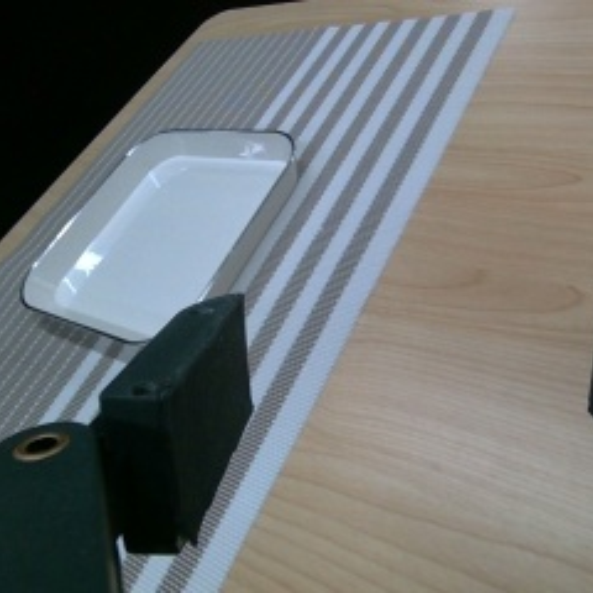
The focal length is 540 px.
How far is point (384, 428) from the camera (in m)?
0.208
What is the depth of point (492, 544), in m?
0.172
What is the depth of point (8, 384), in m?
0.313
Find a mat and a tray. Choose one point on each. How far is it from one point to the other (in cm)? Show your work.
Mat: at (40, 371), depth ≈ 30.9 cm
Tray: at (161, 231), depth ≈ 34.2 cm
Offset in the image plane ≈ 10.3 cm
Depth offset = 34.2 - 30.9 = 3.3 cm
Straight-line distance = √(offset in the image plane² + depth offset²) = √(10.3² + 3.3²) = 10.8 cm
